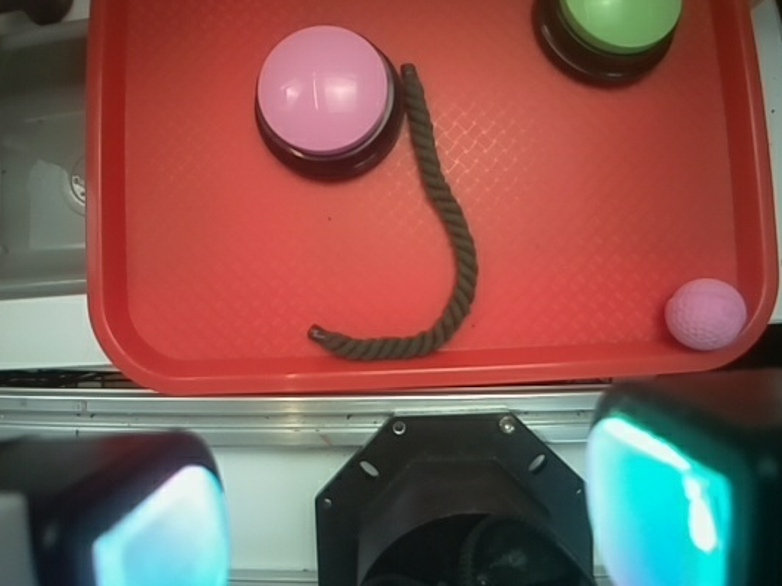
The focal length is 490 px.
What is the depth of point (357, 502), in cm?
26.8
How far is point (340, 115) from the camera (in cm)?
26.3
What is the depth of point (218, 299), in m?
0.29
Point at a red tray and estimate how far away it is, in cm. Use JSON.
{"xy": [186, 265], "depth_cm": 29.2}
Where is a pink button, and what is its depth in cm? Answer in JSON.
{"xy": [326, 93], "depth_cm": 26.2}
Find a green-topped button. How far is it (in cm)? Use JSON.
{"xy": [614, 5], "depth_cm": 26.1}
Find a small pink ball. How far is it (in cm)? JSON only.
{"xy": [706, 314], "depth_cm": 25.9}
